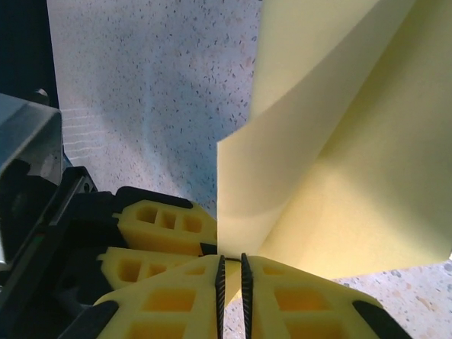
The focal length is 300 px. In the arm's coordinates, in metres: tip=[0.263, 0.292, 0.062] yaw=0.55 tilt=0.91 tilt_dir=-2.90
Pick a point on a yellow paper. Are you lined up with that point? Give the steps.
Yellow paper: pixel (381, 201)
Where the gripper would land if lowered straight down: (331, 222)
Offset right in the picture ≈ 0.019 m
Offset up in the picture ≈ 0.014 m
Picture right, in the arm's axes = (cos(yaw), sin(yaw)) = (cos(0.55), sin(0.55)) = (0.853, 0.523)
Picture up, in the arm's axes = (-sin(yaw), cos(yaw)) = (-0.523, 0.853)
Move = offset right × picture right + offset up × picture up = 0.019 × (0.853, 0.523) + 0.014 × (-0.523, 0.853) = (0.009, 0.022) m
Target = tip + move = (0.263, 0.292) + (0.009, 0.022) = (0.272, 0.314) m
Length of the move = √(0.009² + 0.022²) = 0.024 m
Lined up (within 0.02 m)? 0.024 ≥ 0.02, so no
